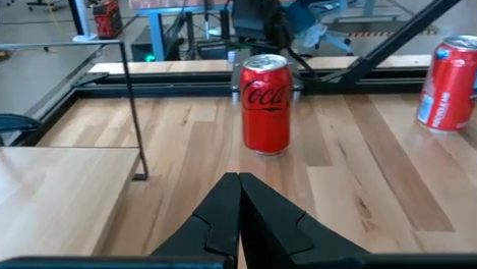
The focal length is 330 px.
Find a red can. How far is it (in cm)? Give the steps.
Pixel: (464, 55)
Edge pixels: (439, 130), (471, 35)
Size in the image = sqrt((471 - 439)**2 + (130 - 35)**2) = 100 px
Actual size ~ 13.0 cm
Depth = focal length * actual size / size in the image = 330 * 13.0 / 100 = 42.9 cm
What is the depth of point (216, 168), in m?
0.436
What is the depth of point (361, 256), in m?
0.036
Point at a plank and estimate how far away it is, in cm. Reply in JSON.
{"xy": [30, 206], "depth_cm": 33.4}
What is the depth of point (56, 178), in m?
0.367
